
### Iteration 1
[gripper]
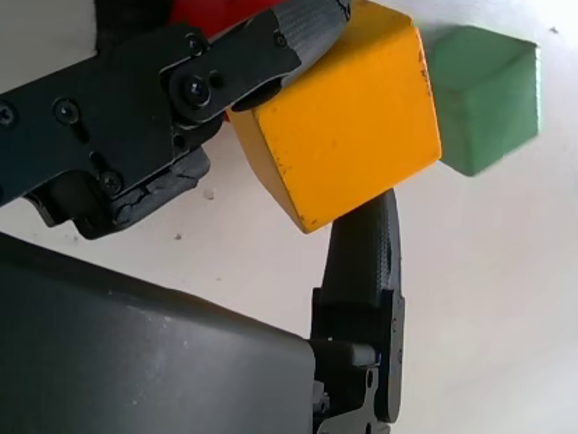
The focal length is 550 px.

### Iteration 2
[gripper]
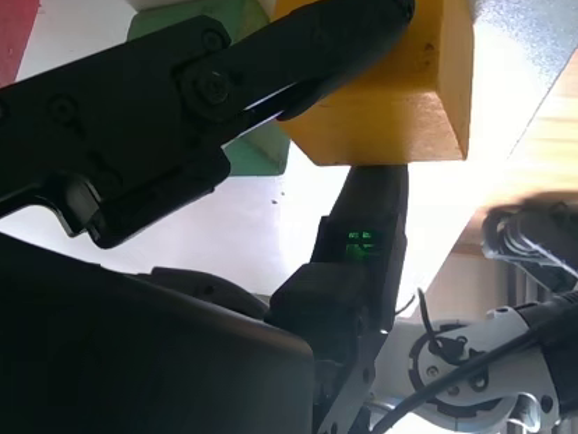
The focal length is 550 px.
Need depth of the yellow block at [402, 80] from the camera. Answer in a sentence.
The yellow block at [402, 80] lies at roughly 0.13 m from the camera.
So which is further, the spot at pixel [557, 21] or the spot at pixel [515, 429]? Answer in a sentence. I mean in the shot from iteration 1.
When the spot at pixel [557, 21] and the spot at pixel [515, 429] are compared by camera distance, the farther is the spot at pixel [515, 429].
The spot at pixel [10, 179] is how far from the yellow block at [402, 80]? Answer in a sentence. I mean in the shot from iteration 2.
A string stretched from the yellow block at [402, 80] to the spot at pixel [10, 179] would measure 0.09 m.
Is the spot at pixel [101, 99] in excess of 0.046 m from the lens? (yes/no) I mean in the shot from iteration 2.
yes
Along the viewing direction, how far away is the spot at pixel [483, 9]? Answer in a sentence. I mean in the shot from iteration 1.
The z-distance from the camera to the spot at pixel [483, 9] is 0.28 m.
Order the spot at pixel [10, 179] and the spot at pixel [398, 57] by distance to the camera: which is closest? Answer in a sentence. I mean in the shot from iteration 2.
Of the spot at pixel [10, 179] and the spot at pixel [398, 57], the camera is closer to the spot at pixel [10, 179].
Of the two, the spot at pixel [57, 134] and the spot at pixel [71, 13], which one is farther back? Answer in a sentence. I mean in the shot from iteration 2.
Between the spot at pixel [57, 134] and the spot at pixel [71, 13], the one lying at greater depth is the spot at pixel [71, 13].
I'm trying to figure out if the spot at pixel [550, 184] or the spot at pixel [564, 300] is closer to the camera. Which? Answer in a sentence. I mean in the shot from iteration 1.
The spot at pixel [550, 184] and the spot at pixel [564, 300] differ in depth, and the closer of them is the spot at pixel [550, 184].
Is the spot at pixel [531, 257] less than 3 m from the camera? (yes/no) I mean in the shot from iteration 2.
yes
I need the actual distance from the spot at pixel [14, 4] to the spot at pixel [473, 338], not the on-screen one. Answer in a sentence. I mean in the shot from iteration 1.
As the crow flies, the spot at pixel [14, 4] to the spot at pixel [473, 338] is 0.37 m.
